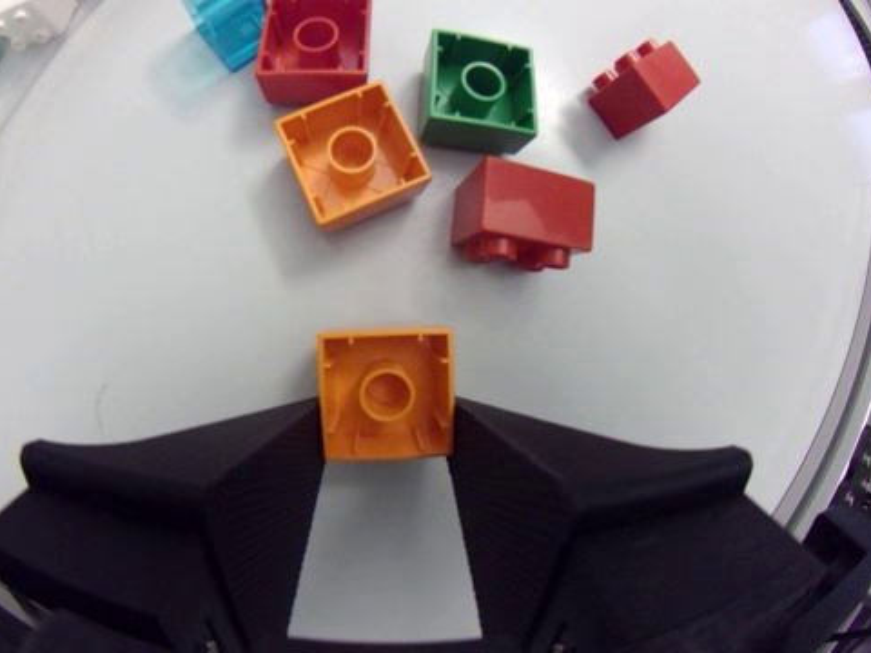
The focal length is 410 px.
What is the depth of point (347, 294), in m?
0.12
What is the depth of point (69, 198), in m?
0.12
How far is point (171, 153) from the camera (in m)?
0.12
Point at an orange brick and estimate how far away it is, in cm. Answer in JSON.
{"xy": [387, 392], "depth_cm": 10.0}
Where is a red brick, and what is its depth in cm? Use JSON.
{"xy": [523, 207], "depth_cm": 9.5}
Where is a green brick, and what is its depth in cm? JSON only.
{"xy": [478, 89], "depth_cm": 11.3}
